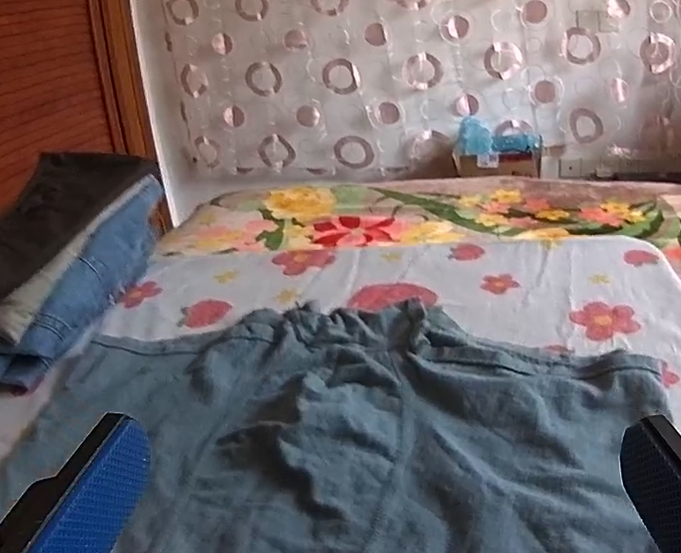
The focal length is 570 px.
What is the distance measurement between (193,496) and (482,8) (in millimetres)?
2013

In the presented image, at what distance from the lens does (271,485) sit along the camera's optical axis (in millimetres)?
292

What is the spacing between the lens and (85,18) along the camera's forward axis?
122.7 cm

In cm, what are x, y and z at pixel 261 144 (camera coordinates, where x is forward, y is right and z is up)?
(231.6, -32.9, 54.0)

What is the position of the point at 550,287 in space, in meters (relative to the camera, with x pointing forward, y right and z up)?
(0.456, 0.173, -0.009)

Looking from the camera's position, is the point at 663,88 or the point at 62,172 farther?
the point at 663,88

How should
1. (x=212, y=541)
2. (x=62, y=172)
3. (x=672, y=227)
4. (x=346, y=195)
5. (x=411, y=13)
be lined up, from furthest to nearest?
(x=411, y=13) → (x=346, y=195) → (x=672, y=227) → (x=62, y=172) → (x=212, y=541)

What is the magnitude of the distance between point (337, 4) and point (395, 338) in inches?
75.10

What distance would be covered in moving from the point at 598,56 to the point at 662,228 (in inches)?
38.92

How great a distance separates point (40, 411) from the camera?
398mm

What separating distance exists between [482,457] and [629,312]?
0.20 meters

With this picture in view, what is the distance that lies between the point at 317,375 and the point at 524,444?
14.3 cm

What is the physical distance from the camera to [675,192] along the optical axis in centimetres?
134.2

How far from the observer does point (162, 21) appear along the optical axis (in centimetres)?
216.9

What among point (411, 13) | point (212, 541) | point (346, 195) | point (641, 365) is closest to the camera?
point (212, 541)

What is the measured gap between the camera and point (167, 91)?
2.31 metres

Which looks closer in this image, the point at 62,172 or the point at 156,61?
the point at 62,172

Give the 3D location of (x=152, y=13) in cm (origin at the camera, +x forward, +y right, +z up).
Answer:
(216.1, -81.5, 110.0)

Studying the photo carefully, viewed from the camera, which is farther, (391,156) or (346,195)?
(391,156)

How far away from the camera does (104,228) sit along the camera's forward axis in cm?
49.4

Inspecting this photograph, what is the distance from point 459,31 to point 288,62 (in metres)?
0.67

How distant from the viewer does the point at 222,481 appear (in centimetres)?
30.0

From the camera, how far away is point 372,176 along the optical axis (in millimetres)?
2260
